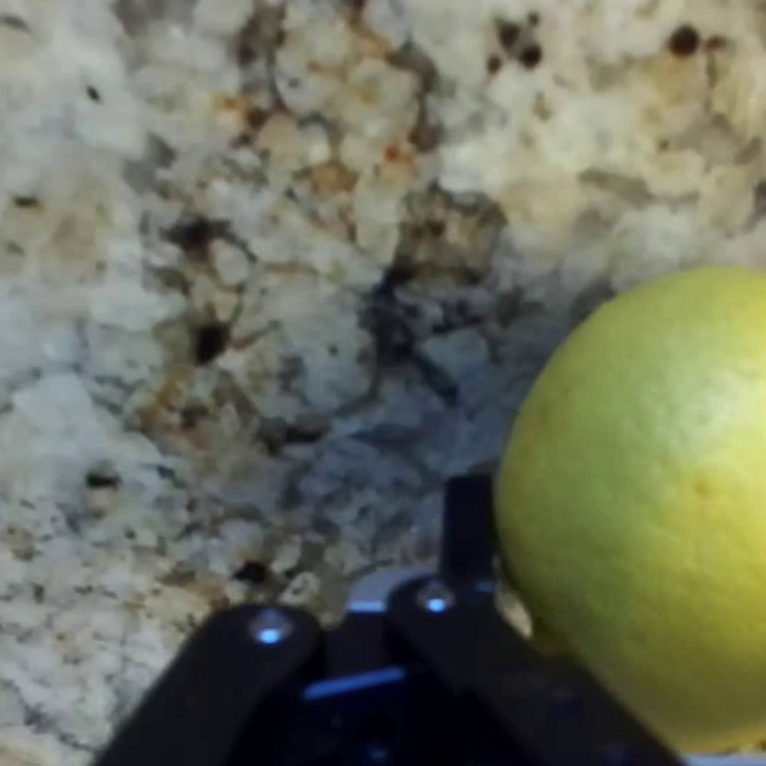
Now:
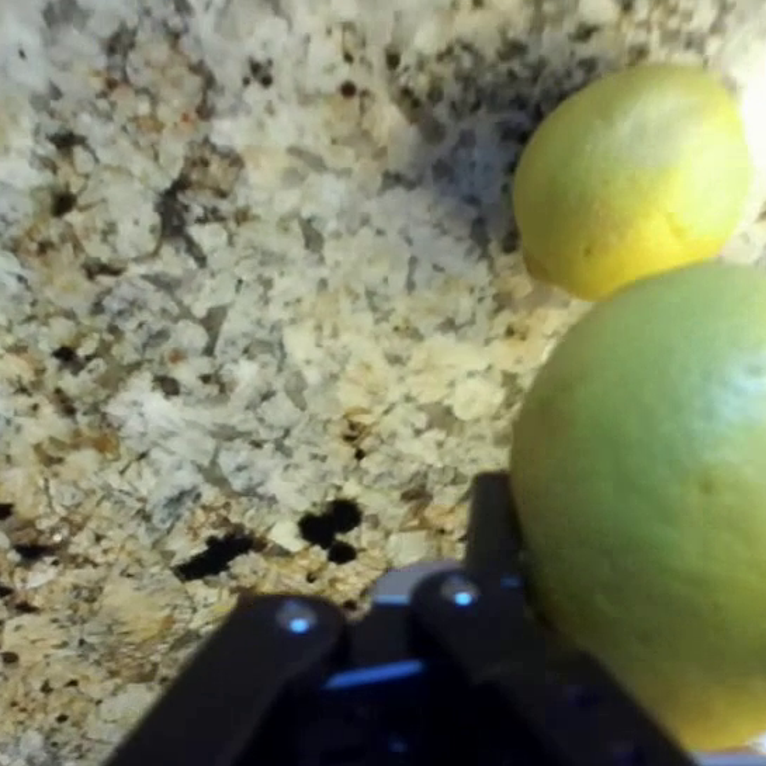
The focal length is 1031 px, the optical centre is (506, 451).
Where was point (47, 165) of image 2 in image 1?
[171, 281]
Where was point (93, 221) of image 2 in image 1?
[263, 361]
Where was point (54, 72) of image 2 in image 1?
[154, 116]
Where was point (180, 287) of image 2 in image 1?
[420, 443]
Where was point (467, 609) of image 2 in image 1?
on the gripper
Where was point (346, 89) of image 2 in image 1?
[680, 41]
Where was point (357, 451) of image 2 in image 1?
hidden
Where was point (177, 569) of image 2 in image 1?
out of view
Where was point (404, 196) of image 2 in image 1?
out of view
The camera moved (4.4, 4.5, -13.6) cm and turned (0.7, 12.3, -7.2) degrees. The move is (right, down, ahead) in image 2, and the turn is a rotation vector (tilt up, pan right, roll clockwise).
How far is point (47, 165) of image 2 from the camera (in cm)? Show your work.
Same point in image 1: (171, 281)
Lens distortion: small
With the camera's turn undone = (171, 281) rotated by (-0.7, -12.3, 7.2) degrees = (-68, 219)
Shift in x = -68 - 47 = -115 px
Pixels from centre = -68 - 506 = -574 px
Depth = (focal length * move right - pixels from centre * move ahead) / shift = (1031 * 4.4 - (-574) * (-13.6)) / (-115) = (4536.4 - 7806.4) / (-115) = -3270 / (-115) = 28.4 cm
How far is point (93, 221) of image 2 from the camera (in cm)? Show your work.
Same point in image 1: (263, 361)
Lens distortion: small
With the camera's turn undone = (263, 361) rotated by (-0.7, -12.3, 7.2) degrees = (28, 321)
Shift in y = 321 - 221 = 100 px
Pixels from centre = 321 - 451 = -130 px
Depth = (focal length * move down - pixels from centre * move ahead) / shift = (1031 * 4.5 - (-130) * (-13.6)) / 100 = (4639.5 - 1768) / 100 = 2871.5 / 100 = 28.7 cm
